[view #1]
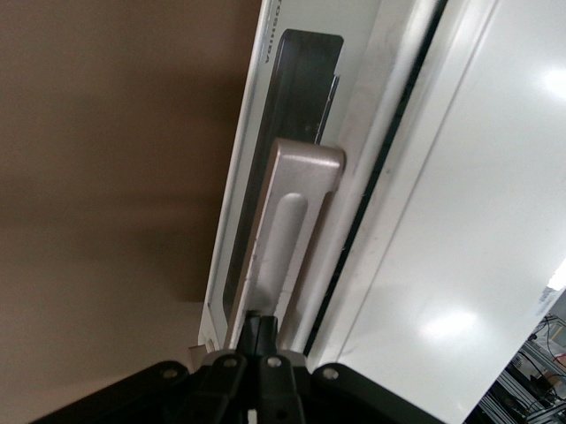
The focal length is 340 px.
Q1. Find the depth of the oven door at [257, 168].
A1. 244mm

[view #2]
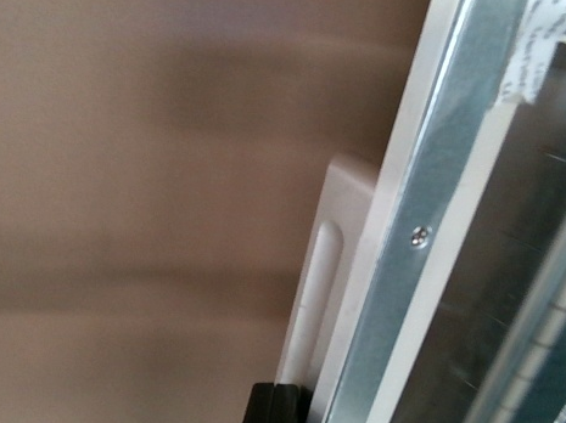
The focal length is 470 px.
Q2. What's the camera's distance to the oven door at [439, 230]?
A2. 115mm

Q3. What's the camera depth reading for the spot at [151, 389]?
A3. 254mm

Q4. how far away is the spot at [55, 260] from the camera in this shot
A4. 214mm

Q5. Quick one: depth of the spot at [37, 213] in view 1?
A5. 270mm

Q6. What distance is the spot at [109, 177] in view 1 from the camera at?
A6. 280mm

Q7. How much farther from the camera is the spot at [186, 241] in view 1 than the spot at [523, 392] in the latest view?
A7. 108mm

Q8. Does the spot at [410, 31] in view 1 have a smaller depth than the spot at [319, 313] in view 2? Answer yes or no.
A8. Yes

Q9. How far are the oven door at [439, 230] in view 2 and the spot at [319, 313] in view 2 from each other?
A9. 53mm

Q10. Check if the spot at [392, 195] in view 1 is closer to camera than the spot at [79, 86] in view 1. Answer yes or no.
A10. Yes

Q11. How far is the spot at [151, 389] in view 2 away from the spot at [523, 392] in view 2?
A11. 199mm

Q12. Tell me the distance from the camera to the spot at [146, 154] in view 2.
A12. 202mm

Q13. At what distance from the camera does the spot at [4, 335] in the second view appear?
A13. 224mm

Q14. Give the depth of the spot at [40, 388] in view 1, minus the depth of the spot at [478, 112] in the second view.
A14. 247mm

